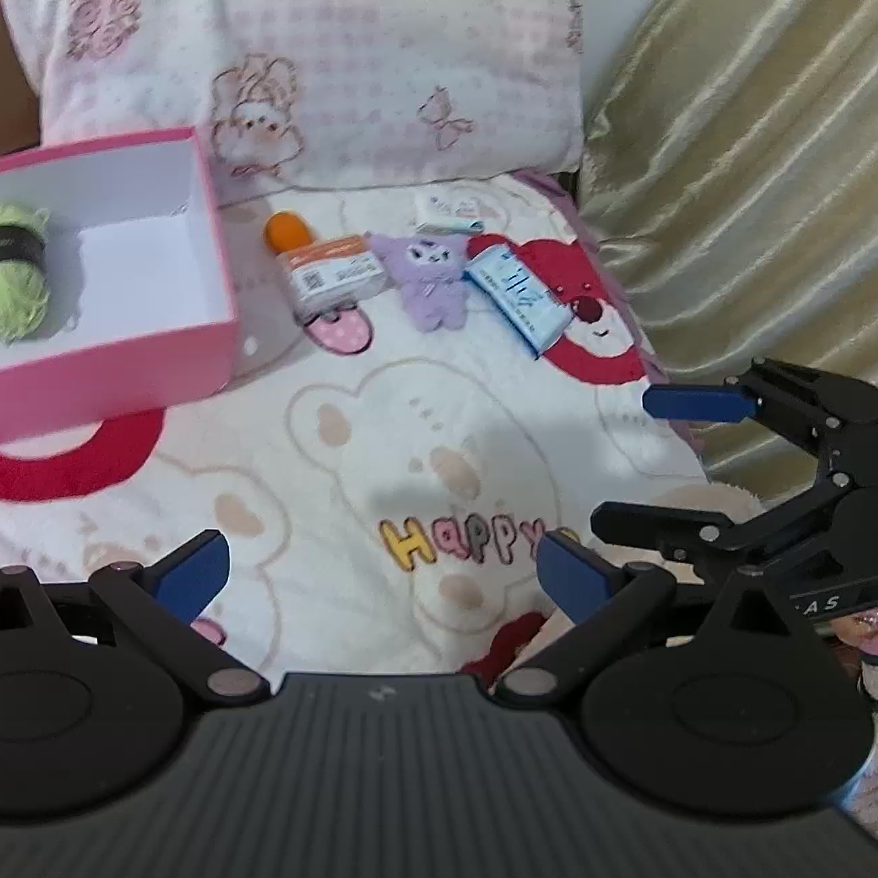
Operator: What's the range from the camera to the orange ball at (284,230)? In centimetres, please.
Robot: 43.3
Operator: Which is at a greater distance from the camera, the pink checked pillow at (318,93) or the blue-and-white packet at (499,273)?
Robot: blue-and-white packet
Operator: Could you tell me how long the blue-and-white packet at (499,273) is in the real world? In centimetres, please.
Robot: 12.2
